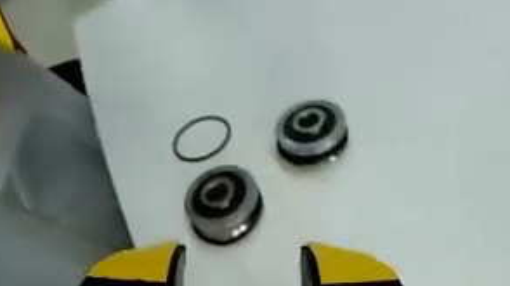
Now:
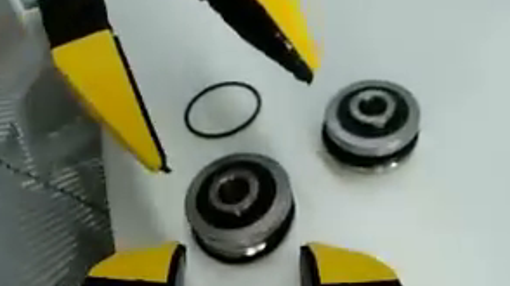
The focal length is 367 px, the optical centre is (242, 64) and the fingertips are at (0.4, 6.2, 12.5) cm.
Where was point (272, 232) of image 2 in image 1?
[248, 215]
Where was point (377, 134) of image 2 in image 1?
[314, 138]
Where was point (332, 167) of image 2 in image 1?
[286, 167]
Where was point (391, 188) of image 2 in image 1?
[331, 176]
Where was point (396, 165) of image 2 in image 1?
[334, 159]
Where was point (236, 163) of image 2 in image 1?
[217, 174]
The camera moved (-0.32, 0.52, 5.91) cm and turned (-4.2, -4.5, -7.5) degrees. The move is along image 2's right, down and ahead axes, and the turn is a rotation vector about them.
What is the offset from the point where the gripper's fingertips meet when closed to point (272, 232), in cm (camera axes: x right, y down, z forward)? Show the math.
In image 1: (248, 215)
Lens distortion: noticeable, but triangulation still works here
Corrected for the turn = (248, 215) rotated by (4.2, 4.5, 7.5) degrees = (259, 186)
Shift in y = 186 − 232 = -46 px
Pixels from centre = 186 − 64 = 122 px
Depth = (focal length × move down − pixels from centre × move ahead) ÷ shift = (367 × 0.52 − 122 × 5.91) ÷ (-46) = (190.84 − 721.02) ÷ (-46) = -530.18 ÷ (-46) = 11.5 cm
Right of the camera ≈ 1.0 cm
Down from the camera ≈ 5.7 cm
Offset = (right, down, depth) − fingertips = (1.0, 5.7, 11.5) − (0.4, 6.2, 12.5) = (0.6, -0.5, -1.0) cm
If I closed now, would that point be between the fingertips? yes
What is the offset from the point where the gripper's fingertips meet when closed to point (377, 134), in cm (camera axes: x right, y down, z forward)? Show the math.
In image 1: (314, 138)
Lens distortion: too large to triangulate
Depth by eye ≈ 13.7 cm
Right of the camera ≈ 5.3 cm
Down from the camera ≈ 2.8 cm
Offset = (right, down, depth) − fingertips = (5.3, 2.8, 13.7) − (0.4, 6.2, 12.5) = (4.9, -3.4, 1.2) cm
If I closed now, would that point be between the fingertips? no
